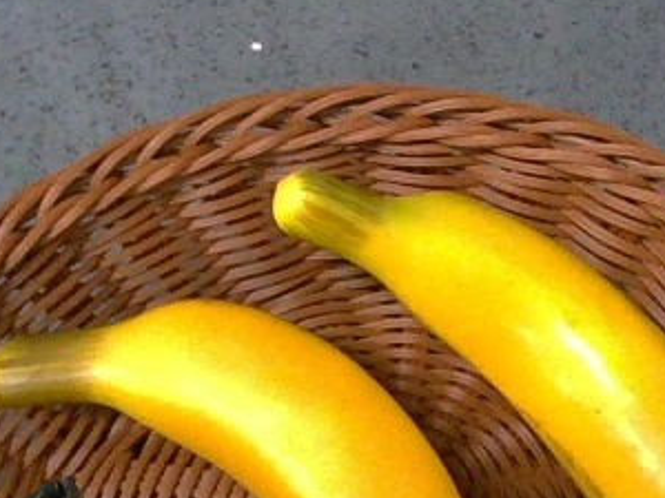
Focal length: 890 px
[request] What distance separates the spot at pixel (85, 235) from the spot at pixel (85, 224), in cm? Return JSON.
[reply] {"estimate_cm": 0.3}
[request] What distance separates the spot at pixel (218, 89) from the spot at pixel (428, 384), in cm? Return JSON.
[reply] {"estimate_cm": 13.6}
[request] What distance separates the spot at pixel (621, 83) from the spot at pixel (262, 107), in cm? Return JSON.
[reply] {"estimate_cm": 15.2}
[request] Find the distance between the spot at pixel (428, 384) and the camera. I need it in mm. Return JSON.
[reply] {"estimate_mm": 245}
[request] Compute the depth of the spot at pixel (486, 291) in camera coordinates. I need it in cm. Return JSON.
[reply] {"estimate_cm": 20.9}
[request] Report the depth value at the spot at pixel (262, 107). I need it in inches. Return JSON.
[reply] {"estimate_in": 8.7}
